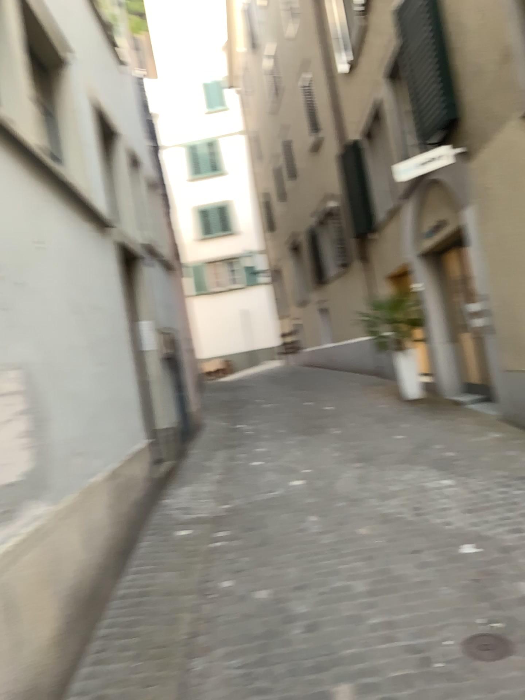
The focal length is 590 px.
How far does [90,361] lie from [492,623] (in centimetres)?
267

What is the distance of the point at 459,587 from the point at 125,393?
2.94 meters

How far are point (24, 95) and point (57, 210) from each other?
82 centimetres

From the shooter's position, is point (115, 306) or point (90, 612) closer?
point (90, 612)

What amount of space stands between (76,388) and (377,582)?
6.41ft

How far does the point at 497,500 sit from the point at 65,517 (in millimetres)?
2695

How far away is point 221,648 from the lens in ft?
8.69

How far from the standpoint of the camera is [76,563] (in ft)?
9.25

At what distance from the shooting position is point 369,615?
2.71 metres

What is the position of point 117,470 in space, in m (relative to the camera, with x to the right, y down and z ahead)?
(-1.00, 0.84, 4.05)

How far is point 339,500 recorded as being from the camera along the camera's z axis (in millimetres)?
4332

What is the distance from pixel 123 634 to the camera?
2.85 metres

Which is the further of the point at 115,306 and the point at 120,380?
the point at 115,306

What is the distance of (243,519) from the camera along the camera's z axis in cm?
427

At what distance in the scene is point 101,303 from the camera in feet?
14.4

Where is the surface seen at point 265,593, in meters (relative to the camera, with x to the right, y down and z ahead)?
(0.01, 1.29, 3.09)

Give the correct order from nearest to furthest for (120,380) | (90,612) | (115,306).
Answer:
1. (90,612)
2. (120,380)
3. (115,306)

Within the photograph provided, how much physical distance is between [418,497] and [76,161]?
149 inches

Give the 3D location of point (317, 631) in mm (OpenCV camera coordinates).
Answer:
(242, 1278, 2652)

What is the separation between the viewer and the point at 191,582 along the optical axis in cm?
335

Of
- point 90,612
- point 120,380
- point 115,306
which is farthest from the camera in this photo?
point 115,306

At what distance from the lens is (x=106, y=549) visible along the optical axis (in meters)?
3.38
